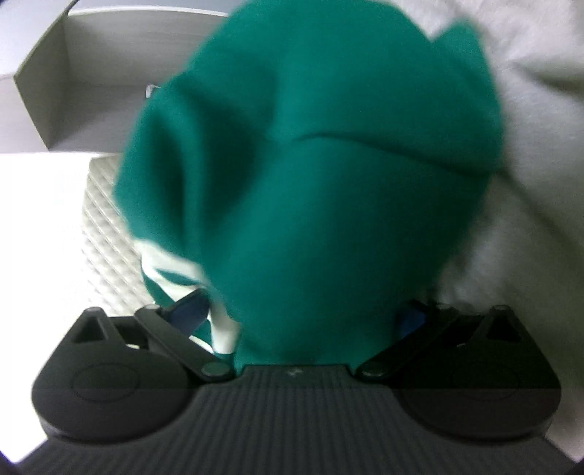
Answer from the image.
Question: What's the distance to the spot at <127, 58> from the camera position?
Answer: 86.6cm

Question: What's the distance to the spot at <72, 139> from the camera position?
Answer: 85.1cm

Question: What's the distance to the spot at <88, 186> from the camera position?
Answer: 82.2cm

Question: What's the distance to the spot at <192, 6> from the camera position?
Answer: 74.9cm

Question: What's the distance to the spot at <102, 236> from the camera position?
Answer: 79.3cm

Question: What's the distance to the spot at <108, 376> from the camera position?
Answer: 4.3cm

